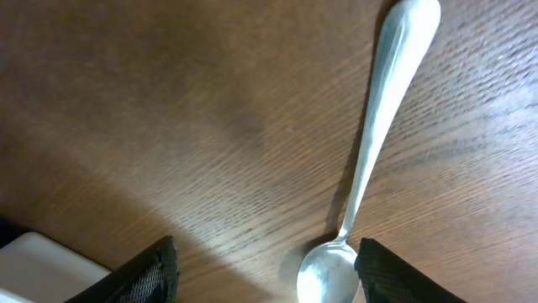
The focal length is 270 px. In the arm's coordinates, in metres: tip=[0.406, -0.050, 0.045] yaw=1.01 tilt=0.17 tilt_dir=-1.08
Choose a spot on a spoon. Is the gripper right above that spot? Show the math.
Spoon: pixel (328, 277)
Where the gripper would land: (275, 163)
Offset right in the image ≈ 0.035 m
Offset up in the image ≈ -0.074 m
Image right, in the arm's axes = (cos(yaw), sin(yaw)) = (cos(1.01), sin(1.01)) = (0.532, 0.847)
Image up, in the arm's axes = (-sin(yaw), cos(yaw)) = (-0.847, 0.532)
Move = offset right × image right + offset up × image up = 0.035 × (0.532, 0.847) + (-0.074) × (-0.847, 0.532) = (0.081, -0.010) m
New position = tip + move = (0.406, -0.050) + (0.081, -0.010) = (0.487, -0.060) m
Distance to move = √(0.081² + (-0.010)²) = 0.082 m
Lined up (within 0.02 m)? 0.082 ≥ 0.02, so no
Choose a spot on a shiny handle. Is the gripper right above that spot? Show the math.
Shiny handle: pixel (414, 17)
Where the gripper would land: (275, 163)
Offset right in the image ≈ 0.048 m
Offset up in the image ≈ 0.069 m
Image right, in the arm's axes = (cos(yaw), sin(yaw)) = (cos(1.01), sin(1.01)) = (0.532, 0.847)
Image up, in the arm's axes = (-sin(yaw), cos(yaw)) = (-0.847, 0.532)
Move = offset right × image right + offset up × image up = 0.048 × (0.532, 0.847) + 0.069 × (-0.847, 0.532) = (-0.033, 0.077) m
New position = tip + move = (0.406, -0.050) + (-0.033, 0.077) = (0.373, 0.027) m
Distance to move = √((-0.033)² + 0.077²) = 0.084 m
Lined up (within 0.02 m)? 0.084 ≥ 0.02, so no
